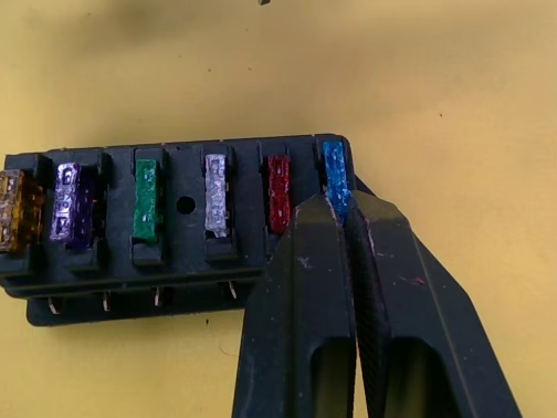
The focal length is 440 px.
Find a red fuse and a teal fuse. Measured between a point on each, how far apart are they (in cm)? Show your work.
Red fuse: at (276, 164), depth ~ 11.0 cm
Teal fuse: at (147, 211), depth ~ 10.5 cm
Difference in the image plane ~ 3.3 cm
Depth difference = 11.0 - 10.5 = 0.5 cm
Total distance = sqrt(difference in the image plane**2 + depth difference**2) = sqrt(3.3**2 + 0.5**2) = 3.3 cm
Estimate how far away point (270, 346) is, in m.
0.059
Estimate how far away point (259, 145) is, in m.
0.118
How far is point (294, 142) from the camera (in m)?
0.118
